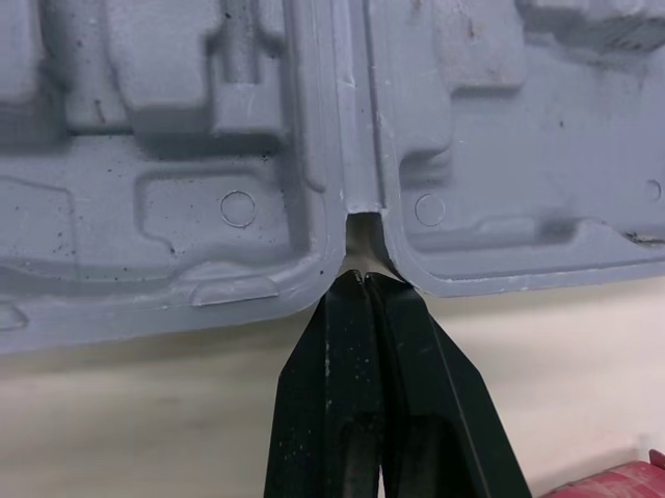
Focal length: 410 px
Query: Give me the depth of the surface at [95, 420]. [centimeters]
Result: Approximately 9.0 cm
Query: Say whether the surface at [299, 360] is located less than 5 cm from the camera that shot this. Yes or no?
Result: No
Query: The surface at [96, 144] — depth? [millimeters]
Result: Approximately 85 mm
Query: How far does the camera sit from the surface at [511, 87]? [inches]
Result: Approximately 4.5 in
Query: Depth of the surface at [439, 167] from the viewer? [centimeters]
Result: Approximately 10.9 cm
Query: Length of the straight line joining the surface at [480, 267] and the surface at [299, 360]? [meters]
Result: Approximately 0.053 m
